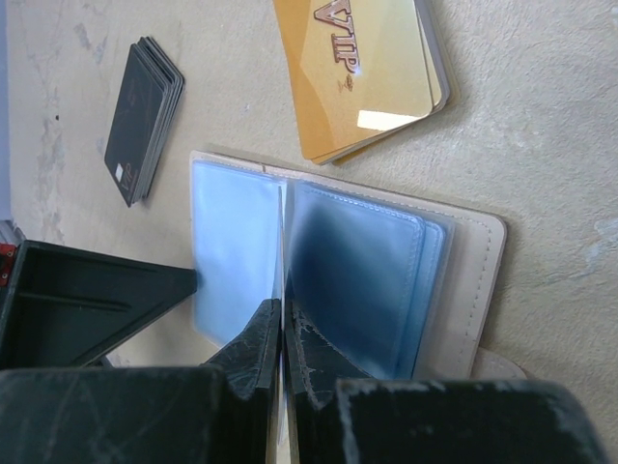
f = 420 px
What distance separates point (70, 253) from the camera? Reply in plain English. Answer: Roughly 19.1 centimeters.
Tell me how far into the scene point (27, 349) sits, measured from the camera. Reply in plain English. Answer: Estimated at 18.0 centimeters.
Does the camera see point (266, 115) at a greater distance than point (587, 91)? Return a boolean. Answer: true
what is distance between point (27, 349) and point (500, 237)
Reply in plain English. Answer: 19.7 centimeters or so.
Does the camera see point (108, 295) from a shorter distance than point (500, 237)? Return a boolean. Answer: false
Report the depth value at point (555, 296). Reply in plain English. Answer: Somewhere near 11.5 centimeters.
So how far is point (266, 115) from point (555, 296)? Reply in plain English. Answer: I get 13.3 centimeters.
